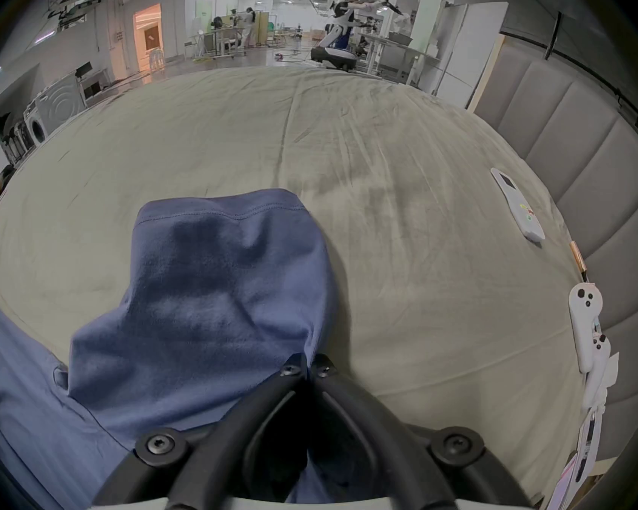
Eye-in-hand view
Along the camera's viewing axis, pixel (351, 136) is 231 mm out.
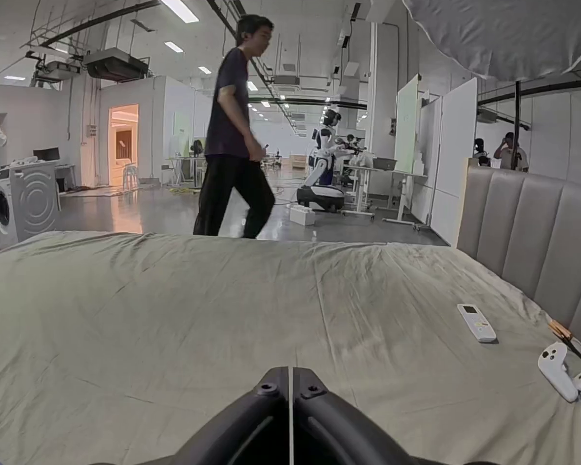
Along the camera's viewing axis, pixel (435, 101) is 3171 mm out.
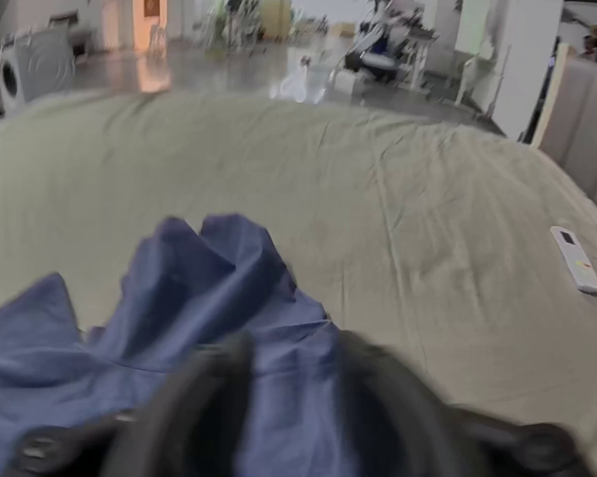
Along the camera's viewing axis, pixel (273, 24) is 5307 mm out.
